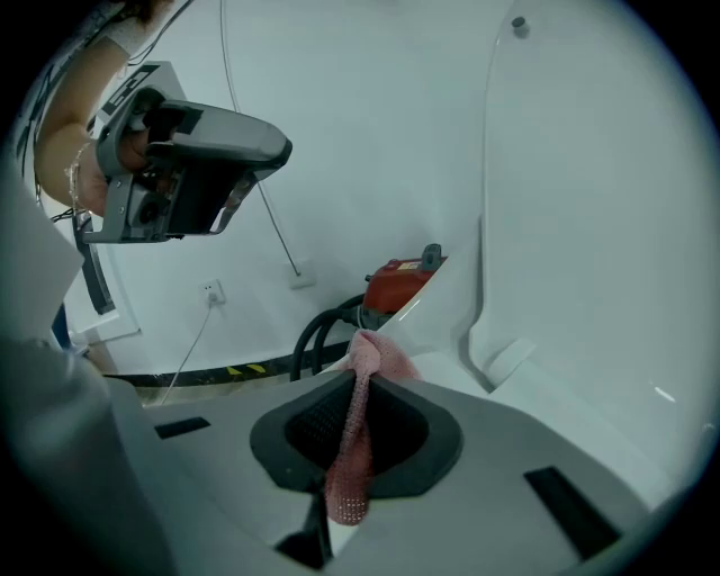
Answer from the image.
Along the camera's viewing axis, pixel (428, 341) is 140 millimeters out.
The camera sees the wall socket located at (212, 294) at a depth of 509 millimeters.
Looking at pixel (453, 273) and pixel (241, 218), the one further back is pixel (241, 218).
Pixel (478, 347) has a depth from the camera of 115 millimeters.
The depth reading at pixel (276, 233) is 529 millimeters.
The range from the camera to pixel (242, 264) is 522 millimeters.
